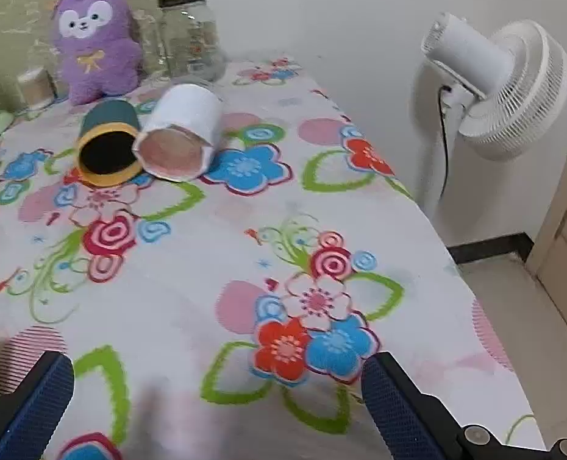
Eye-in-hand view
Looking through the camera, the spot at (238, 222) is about 10.6 inches away.
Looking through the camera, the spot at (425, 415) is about 3.2 inches away.
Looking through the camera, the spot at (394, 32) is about 25.6 inches away.
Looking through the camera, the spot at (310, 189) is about 11.7 inches away.
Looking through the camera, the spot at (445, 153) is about 26.1 inches away.
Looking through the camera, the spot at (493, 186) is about 38.6 inches away.
